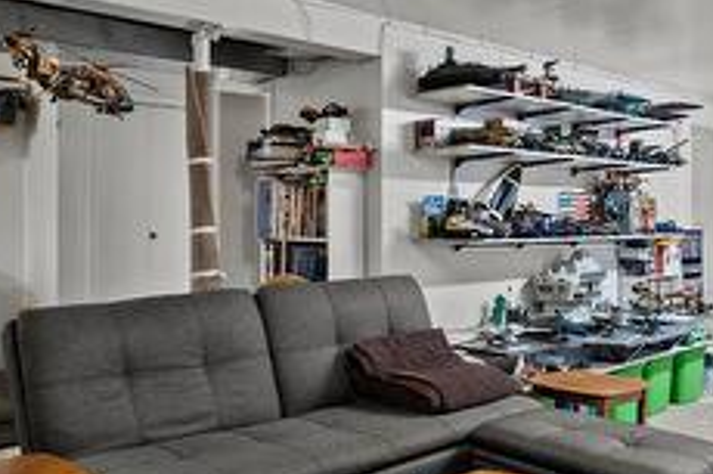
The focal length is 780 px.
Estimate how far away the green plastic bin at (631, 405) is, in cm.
477.5
